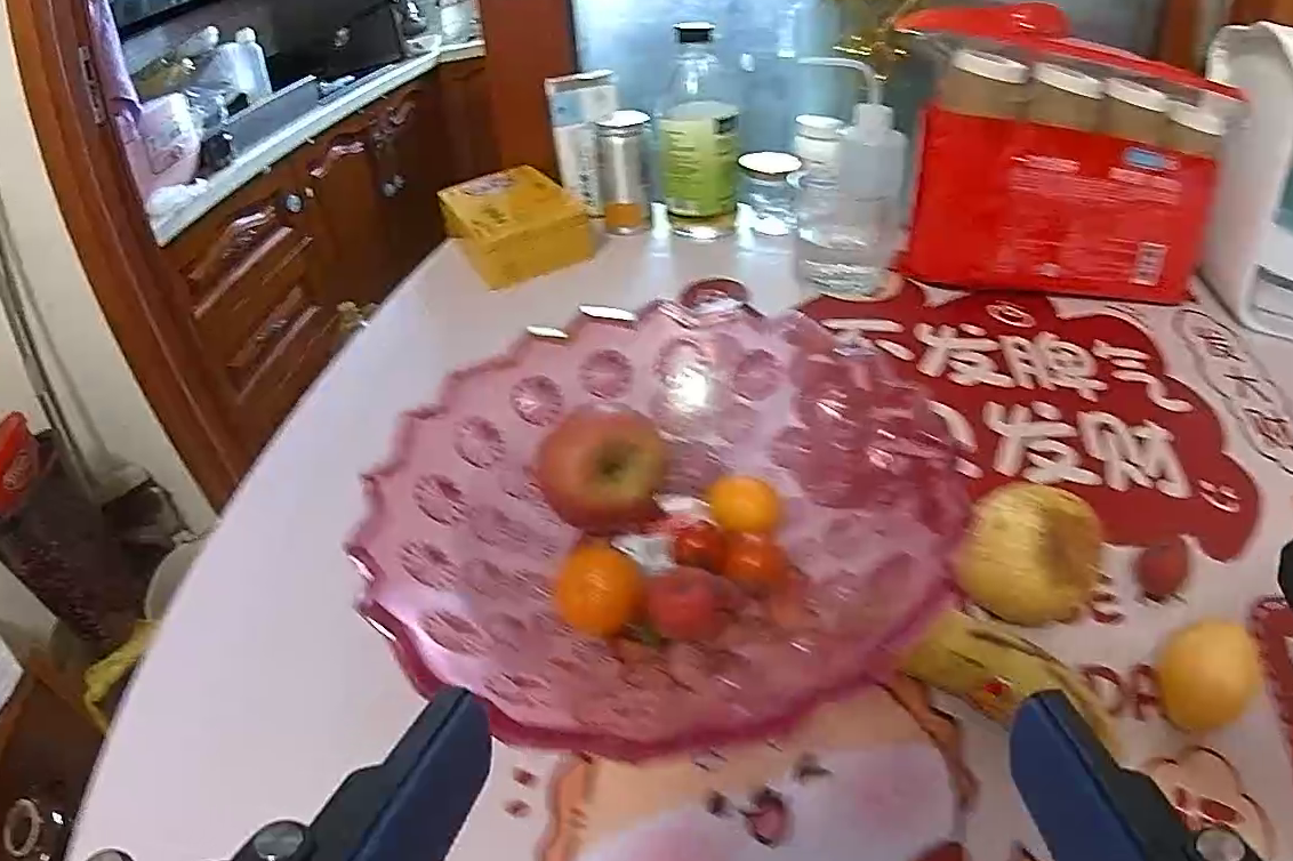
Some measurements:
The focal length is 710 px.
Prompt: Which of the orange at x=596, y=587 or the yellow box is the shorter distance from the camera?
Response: The orange

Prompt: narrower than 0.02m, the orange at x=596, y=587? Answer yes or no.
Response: No

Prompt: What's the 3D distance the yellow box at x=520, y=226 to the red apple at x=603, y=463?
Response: About 0.327m

